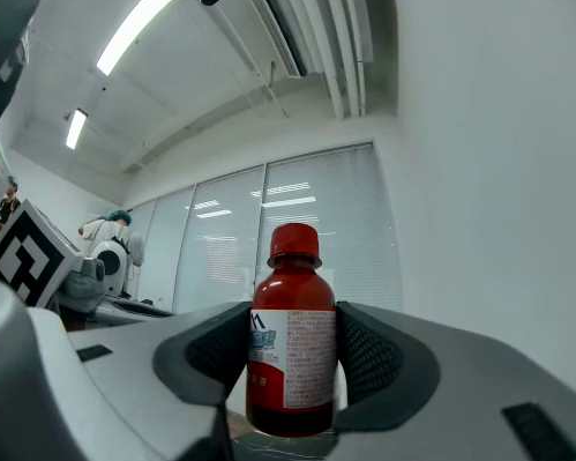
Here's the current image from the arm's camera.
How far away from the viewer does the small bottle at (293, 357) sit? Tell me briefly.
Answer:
8.2 cm, roughly.
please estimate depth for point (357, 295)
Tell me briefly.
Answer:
Looks like 109.2 cm.
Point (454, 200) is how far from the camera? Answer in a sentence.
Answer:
It's 66.0 cm away.
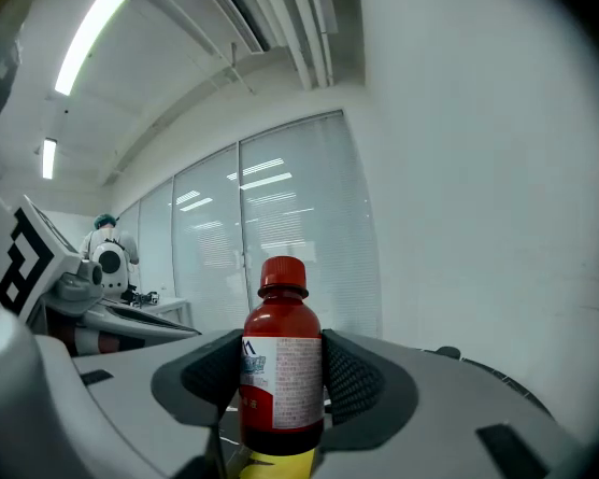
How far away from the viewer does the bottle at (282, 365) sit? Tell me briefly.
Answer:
7.4 cm, roughly.
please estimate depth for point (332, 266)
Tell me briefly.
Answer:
Looks like 120.5 cm.
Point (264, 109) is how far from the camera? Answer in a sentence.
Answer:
It's 146.7 cm away.
